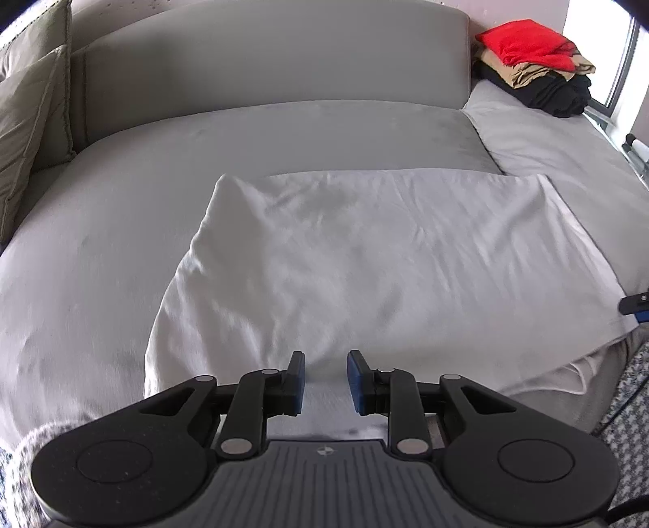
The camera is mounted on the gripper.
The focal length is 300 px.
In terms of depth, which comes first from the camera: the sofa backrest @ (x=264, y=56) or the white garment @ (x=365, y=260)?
the white garment

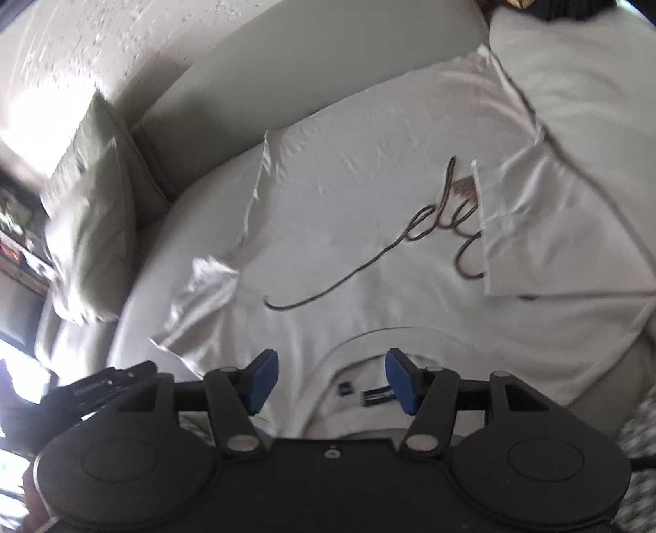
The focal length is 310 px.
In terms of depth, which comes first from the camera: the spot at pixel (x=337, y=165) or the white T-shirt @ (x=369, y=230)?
the white T-shirt @ (x=369, y=230)

